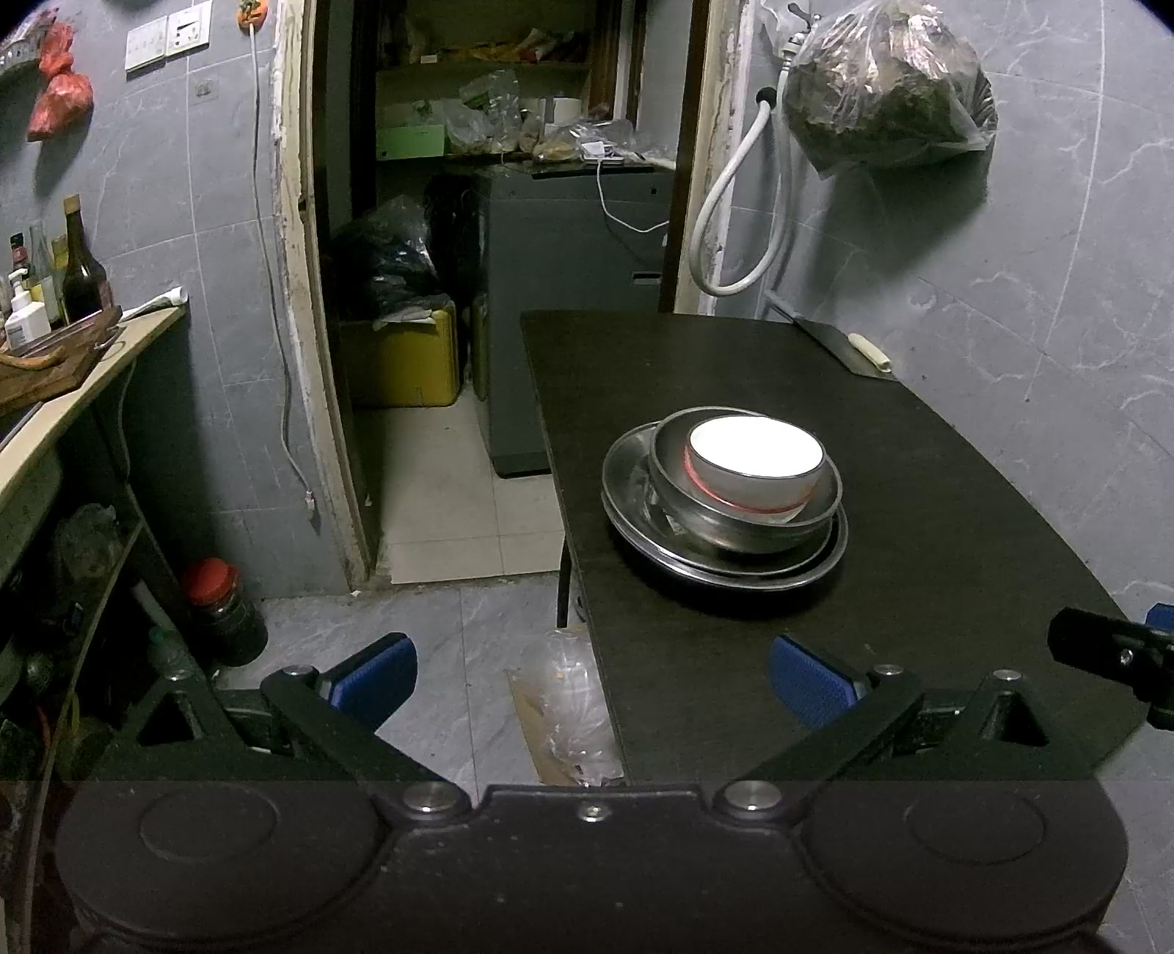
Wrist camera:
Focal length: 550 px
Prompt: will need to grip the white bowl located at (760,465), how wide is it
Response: 3 inches

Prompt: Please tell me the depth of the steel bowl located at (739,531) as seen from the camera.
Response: 12 inches

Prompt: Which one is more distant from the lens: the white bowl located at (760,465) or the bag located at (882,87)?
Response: the bag

